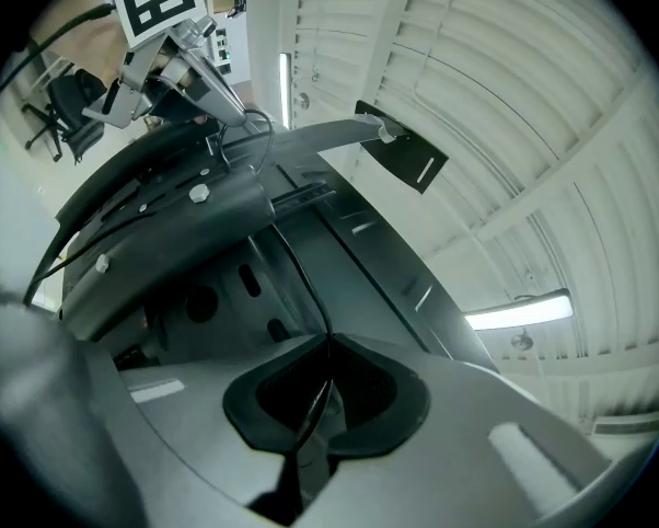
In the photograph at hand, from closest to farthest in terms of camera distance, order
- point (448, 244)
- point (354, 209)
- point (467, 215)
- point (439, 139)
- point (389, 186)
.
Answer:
point (354, 209), point (439, 139), point (467, 215), point (448, 244), point (389, 186)

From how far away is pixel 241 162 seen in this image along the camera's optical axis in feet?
0.527

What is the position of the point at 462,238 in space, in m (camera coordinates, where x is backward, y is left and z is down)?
(-1.161, -1.120, -0.202)

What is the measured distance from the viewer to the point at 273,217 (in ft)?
0.416

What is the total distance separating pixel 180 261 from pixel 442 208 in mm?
1612

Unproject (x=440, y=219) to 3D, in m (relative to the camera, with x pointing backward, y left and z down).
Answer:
(-1.381, -1.071, -0.414)

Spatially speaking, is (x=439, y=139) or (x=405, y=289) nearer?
(x=405, y=289)

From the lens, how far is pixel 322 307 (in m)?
0.192

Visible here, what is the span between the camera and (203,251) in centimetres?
9.9

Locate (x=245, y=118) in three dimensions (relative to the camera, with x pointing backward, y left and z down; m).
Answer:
(-0.138, 0.097, -0.166)

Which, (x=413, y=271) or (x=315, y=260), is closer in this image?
(x=315, y=260)

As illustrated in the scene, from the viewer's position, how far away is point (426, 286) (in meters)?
0.259

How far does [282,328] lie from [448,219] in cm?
169.1

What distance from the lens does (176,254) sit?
3.43 inches

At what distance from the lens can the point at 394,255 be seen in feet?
0.880

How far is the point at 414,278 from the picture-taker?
10.17 inches

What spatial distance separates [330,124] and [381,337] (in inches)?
12.96

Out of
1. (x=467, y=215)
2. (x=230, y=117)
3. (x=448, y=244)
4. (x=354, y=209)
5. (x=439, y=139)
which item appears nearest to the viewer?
(x=230, y=117)

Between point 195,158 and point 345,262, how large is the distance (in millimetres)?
266

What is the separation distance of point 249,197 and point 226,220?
2.2cm

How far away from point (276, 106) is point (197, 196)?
11.440ft

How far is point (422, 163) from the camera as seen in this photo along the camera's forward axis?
27.8cm

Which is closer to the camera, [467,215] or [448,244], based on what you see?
[467,215]
